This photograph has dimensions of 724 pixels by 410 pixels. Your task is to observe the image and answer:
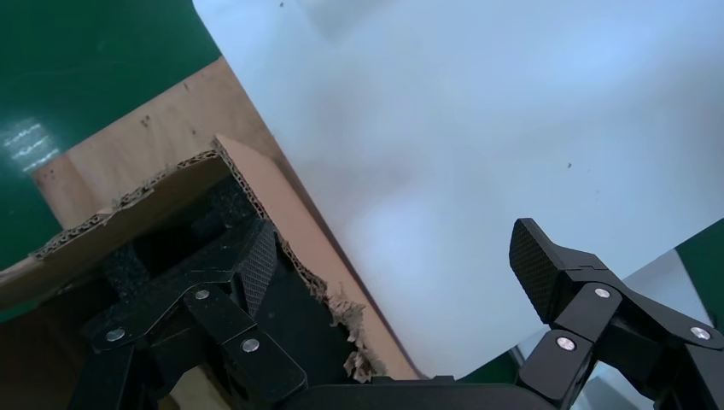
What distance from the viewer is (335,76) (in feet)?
1.47

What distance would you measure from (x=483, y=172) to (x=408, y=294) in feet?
0.59

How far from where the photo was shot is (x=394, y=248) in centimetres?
46.7

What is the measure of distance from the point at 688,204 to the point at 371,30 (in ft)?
1.54

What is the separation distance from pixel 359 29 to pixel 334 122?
0.381 ft

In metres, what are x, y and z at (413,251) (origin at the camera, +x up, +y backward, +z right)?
(-0.053, -0.467, 0.064)

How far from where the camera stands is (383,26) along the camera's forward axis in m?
0.45

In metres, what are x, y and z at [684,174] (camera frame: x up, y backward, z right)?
(0.046, -0.481, 0.420)

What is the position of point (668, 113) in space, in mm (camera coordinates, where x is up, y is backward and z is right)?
(123, -470, 391)

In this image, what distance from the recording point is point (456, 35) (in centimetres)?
44.9

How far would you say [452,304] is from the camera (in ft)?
1.55

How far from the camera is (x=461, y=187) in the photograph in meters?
0.46

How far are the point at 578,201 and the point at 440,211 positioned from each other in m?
0.18

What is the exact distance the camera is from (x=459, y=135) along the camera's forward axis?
459mm

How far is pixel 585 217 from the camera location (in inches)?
18.75

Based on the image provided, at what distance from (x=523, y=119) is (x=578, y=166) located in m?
0.09

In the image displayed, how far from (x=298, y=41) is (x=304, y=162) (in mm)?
146

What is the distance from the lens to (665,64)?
46.2 centimetres
